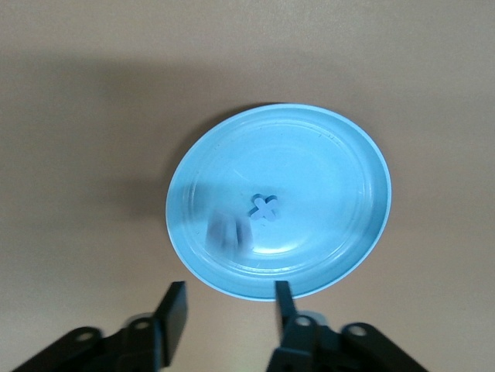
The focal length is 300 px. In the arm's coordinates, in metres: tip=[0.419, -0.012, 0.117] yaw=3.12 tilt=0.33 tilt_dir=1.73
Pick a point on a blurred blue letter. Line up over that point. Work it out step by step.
Blurred blue letter: at (264, 208)
Where the gripper would land: (227, 198)
Error right in the picture ≈ 0.034 m
Error up in the picture ≈ -0.008 m
Picture right, in the arm's axes = (cos(yaw), sin(yaw)) = (cos(3.12), sin(3.12)) = (-1.000, 0.022)
Picture up, in the arm's axes = (-sin(yaw), cos(yaw)) = (-0.022, -1.000)
Move = error right × picture right + error up × picture up = 0.034 × (-1.000, 0.022) + (-0.008) × (-0.022, -1.000) = (-0.034, 0.009) m
Goal = tip + move = (0.419, -0.012) + (-0.034, 0.009) = (0.385, -0.003) m
Distance to move = √((-0.034)² + 0.009²) = 0.035 m
Lined up before moving (within 0.02 m)? 0.035 ≥ 0.02, so no
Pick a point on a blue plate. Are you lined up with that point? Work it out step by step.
Blue plate: at (340, 163)
Where the gripper would land: (227, 198)
Error right in the picture ≈ 0.100 m
Error up in the picture ≈ 0.029 m
Picture right, in the arm's axes = (cos(yaw), sin(yaw)) = (cos(3.12), sin(3.12)) = (-1.000, 0.022)
Picture up, in the arm's axes = (-sin(yaw), cos(yaw)) = (-0.022, -1.000)
Move = error right × picture right + error up × picture up = 0.100 × (-1.000, 0.022) + 0.029 × (-0.022, -1.000) = (-0.101, -0.027) m
Goal = tip + move = (0.419, -0.012) + (-0.101, -0.027) = (0.318, -0.039) m
Distance to move = √((-0.101)² + (-0.027)²) = 0.105 m
Lined up (within 0.02 m)? 0.105 ≥ 0.02, so no
